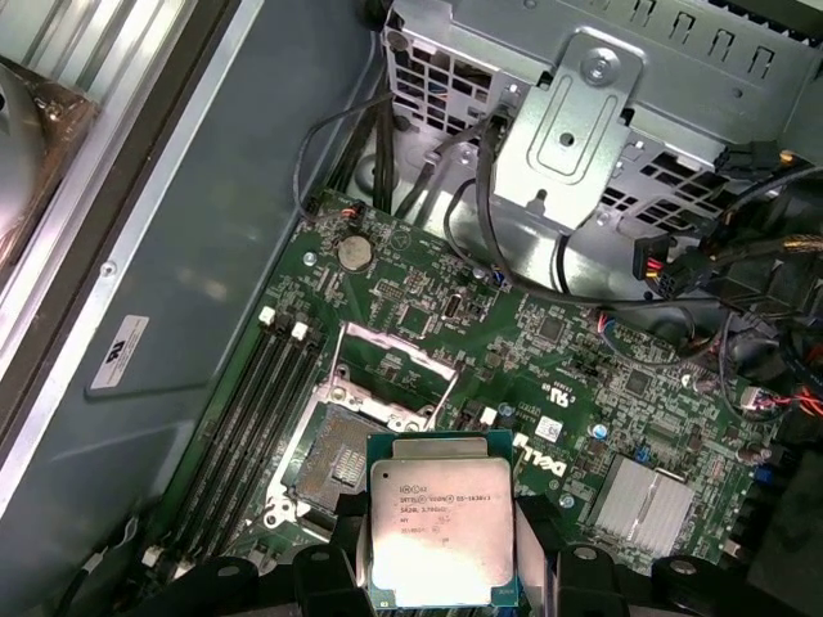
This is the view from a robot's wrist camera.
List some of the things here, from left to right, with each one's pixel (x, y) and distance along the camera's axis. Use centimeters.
1. black RAM slot: [237, 415], 29.6 cm
2. black RAM slot: [280, 378], 29.6 cm
3. silver metal bracket: [282, 507], 28.9 cm
4. black RAM slot: [287, 405], 29.4 cm
5. silver metal bracket: [566, 140], 22.5 cm
6. green motherboard: [572, 409], 29.4 cm
7. silver heatsink: [646, 508], 28.1 cm
8. black cable connector: [657, 248], 26.1 cm
9. black cable connector: [693, 269], 21.4 cm
10. black cable connector: [754, 161], 20.9 cm

